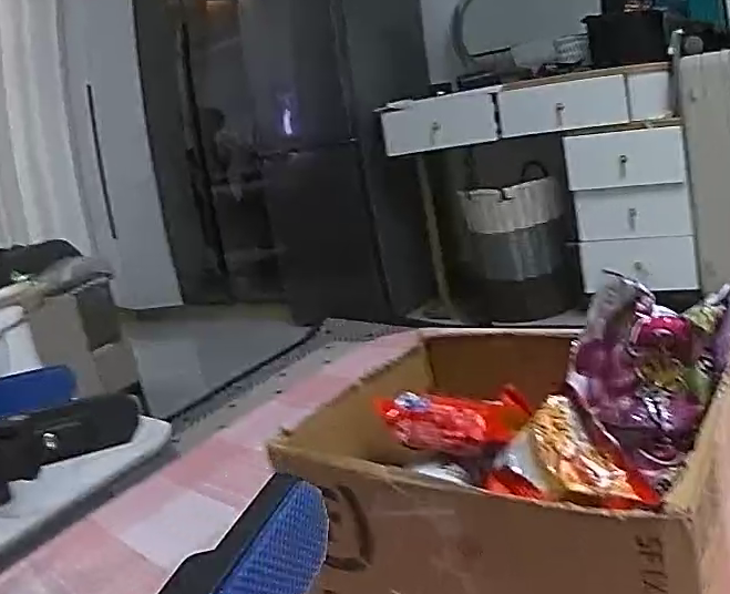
depth of the purple packet at (659, 370) - 0.31m
the point at (617, 221) compared to the point at (267, 430), nearer - the point at (267, 430)
shallower of the point at (178, 62) and the point at (405, 159) - the point at (405, 159)
closer to viewer the point at (517, 237) vs the point at (409, 590) - the point at (409, 590)
depth to the point at (501, 272) - 2.29m
Euclidean distance the point at (409, 590) to the point at (517, 237) - 2.00m
